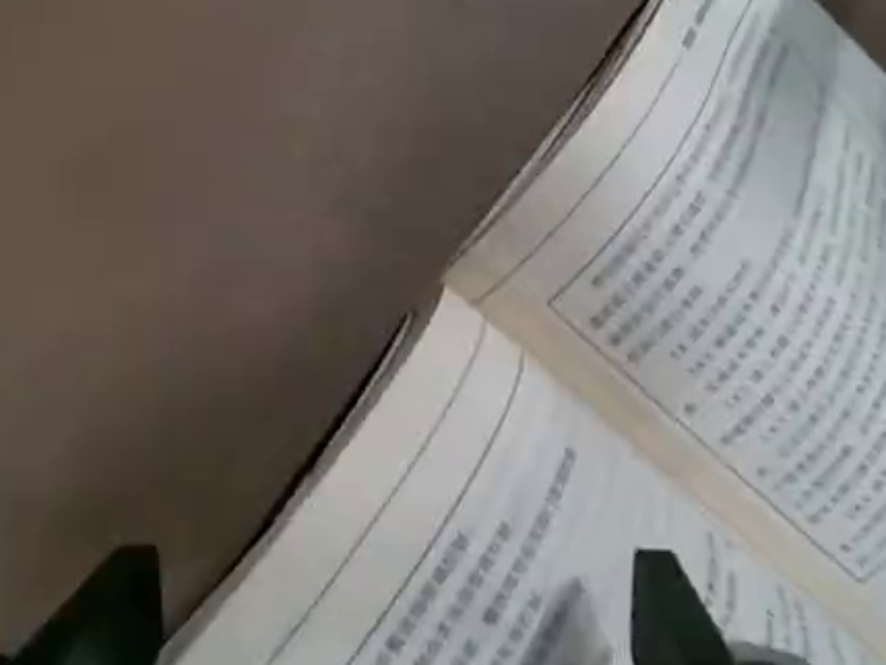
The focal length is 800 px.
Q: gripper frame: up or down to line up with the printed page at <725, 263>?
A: Up.
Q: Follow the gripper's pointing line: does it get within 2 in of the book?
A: No.
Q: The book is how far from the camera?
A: 7.8 in.
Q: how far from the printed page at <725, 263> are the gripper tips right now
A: 4.3 in.
